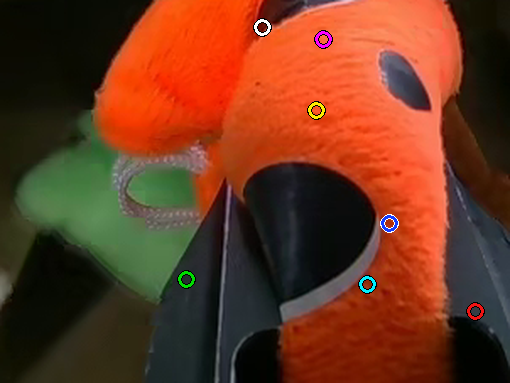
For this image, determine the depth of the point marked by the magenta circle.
7.1 cm

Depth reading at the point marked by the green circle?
7.0 cm

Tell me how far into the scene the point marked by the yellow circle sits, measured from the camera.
6.6 cm

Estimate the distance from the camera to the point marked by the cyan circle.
6.2 cm

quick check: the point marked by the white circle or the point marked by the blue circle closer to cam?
The point marked by the blue circle

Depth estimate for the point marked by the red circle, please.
6.1 cm

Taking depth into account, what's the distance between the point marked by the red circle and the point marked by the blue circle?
1.1 cm

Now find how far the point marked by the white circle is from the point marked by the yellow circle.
2.3 cm

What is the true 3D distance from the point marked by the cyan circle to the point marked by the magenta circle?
2.7 cm

